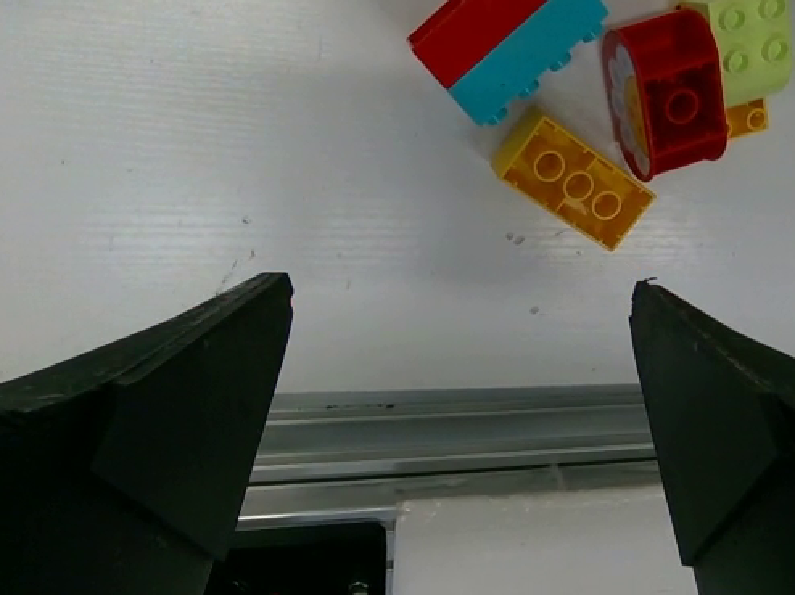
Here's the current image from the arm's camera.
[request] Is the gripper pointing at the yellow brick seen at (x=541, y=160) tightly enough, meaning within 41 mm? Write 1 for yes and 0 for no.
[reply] 0
